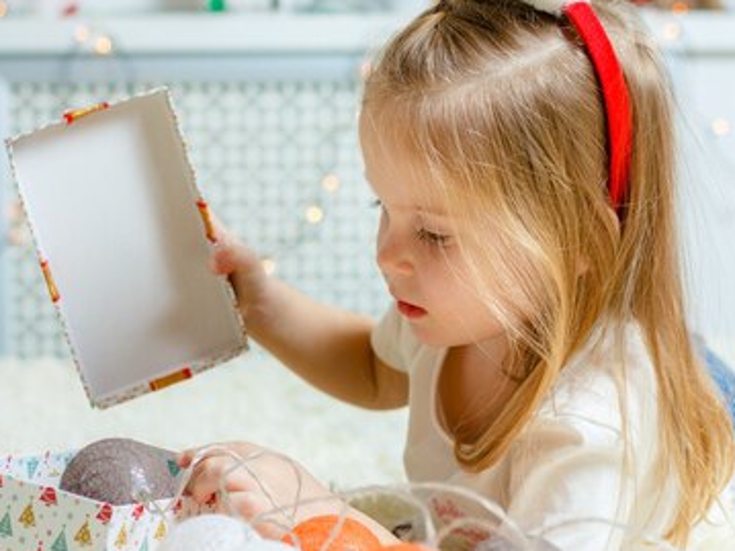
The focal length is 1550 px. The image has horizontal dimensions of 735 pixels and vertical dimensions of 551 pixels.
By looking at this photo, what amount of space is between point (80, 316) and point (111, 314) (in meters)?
0.02

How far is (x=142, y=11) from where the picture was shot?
237 centimetres

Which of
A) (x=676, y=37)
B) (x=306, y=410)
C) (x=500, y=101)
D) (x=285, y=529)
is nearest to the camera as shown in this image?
(x=285, y=529)

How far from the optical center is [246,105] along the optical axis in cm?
225

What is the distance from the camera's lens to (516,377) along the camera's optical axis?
3.69 feet

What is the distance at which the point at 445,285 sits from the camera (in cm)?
105

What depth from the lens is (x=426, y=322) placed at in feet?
3.50

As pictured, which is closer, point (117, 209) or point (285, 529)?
point (285, 529)

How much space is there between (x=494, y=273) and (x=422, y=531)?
0.19 meters

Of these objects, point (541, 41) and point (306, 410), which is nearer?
point (541, 41)

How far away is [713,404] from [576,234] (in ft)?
0.53

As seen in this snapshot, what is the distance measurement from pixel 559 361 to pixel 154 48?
4.26 feet

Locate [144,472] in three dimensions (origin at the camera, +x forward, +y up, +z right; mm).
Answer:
(971, -122, -138)

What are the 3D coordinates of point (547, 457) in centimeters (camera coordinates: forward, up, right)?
(102, -12, 12)

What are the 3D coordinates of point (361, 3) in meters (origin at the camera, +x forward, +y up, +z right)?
(2.34, 0.41, -0.01)

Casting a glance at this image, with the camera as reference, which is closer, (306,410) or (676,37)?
(306,410)

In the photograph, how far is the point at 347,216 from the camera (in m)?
2.27

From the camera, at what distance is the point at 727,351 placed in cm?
177

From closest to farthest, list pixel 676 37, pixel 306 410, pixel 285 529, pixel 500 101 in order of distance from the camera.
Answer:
pixel 285 529 → pixel 500 101 → pixel 306 410 → pixel 676 37

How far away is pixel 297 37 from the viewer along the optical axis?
2.21m

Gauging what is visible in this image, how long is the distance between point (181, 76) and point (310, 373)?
39.7 inches

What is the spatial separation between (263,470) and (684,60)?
1406 mm

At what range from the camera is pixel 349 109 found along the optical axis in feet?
7.40
